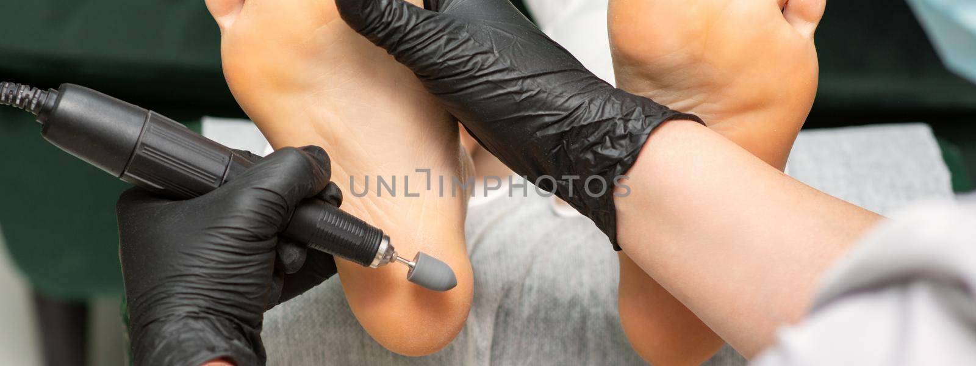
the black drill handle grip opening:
2.6 cm.
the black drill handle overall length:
14.0 cm.
